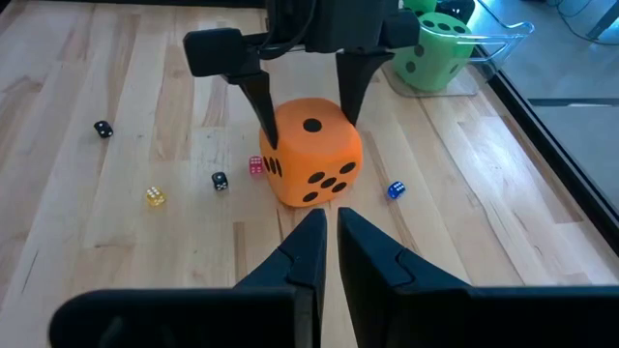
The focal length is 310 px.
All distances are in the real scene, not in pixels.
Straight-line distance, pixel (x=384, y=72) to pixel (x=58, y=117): four hundred thirty millimetres.
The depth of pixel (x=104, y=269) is two hundred sixty-seven millimetres.
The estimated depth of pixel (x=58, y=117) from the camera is three hundred fifty-six millimetres.
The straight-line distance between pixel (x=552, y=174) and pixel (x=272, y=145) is three hundred sixty-six millimetres.
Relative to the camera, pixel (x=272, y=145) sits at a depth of two hundred seventy-four millimetres.
